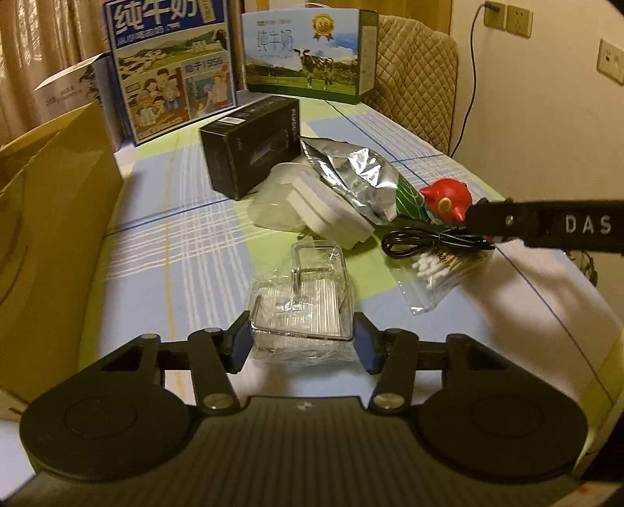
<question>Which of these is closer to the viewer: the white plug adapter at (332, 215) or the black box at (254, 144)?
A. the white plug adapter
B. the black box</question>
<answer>A</answer>
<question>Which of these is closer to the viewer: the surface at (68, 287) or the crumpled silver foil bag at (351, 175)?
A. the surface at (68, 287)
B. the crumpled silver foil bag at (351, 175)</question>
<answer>A</answer>
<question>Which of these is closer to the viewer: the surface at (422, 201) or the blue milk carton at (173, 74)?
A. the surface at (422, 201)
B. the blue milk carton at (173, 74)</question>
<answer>A</answer>
